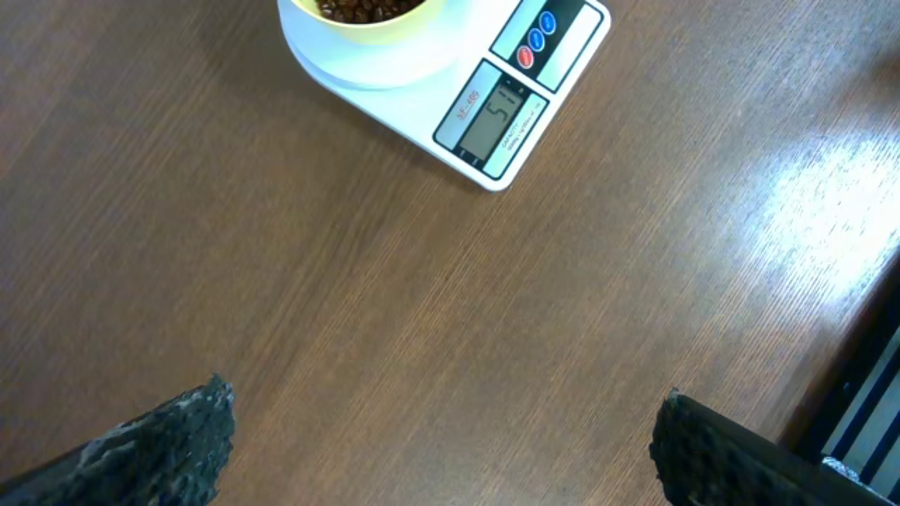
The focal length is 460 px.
[request] What vertical offset, in the gripper frame, lies between the scale located at <464, 86> and the gripper's approach axis, in inches? Tell me briefly.
[reply] 1.5 inches up relative to the gripper axis.
[request] Distance from the end of the fingers to the pale yellow bowl located at <386, 33>, please. I need it in inches. Tell me briefly.
[reply] 9.9 inches, roughly.
[request] For alignment with the scale located at <464, 86>, what lateral step should the arm take, in inches? Tell me briefly.
[reply] That's 0.4 inches to the right.
[request] Please report the distance between the lens and the scale located at <464, 86>. I need it in inches. Tell me briefly.
[reply] The depth is 12.4 inches.
